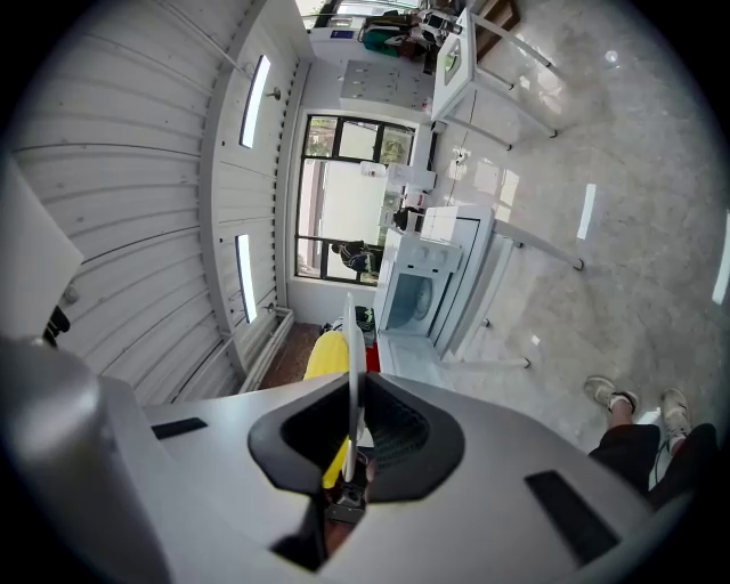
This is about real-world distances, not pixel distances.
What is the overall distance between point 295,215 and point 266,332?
264.3 centimetres

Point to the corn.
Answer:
(326, 359)

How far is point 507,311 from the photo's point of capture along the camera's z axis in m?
1.154

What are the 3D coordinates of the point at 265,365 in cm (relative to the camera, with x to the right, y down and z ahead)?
(-176.9, 134.3, 268.2)

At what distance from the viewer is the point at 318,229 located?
11.875ft

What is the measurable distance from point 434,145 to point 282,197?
10.171 feet

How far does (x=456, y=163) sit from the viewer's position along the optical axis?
1961 millimetres

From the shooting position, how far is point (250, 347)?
278.4 cm

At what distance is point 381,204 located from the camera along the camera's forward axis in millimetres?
3432

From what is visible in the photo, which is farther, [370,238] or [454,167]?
[370,238]

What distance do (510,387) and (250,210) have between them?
370.0cm

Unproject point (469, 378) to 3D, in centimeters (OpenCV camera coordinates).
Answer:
(99.4, 83.8, 139.3)

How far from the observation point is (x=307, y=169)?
10.067ft

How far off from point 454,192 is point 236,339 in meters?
3.696

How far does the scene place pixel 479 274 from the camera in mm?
570

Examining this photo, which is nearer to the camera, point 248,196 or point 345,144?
point 248,196

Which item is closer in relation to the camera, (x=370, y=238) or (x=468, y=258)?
(x=468, y=258)

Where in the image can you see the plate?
(355, 335)

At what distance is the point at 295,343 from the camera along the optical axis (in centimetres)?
356.4
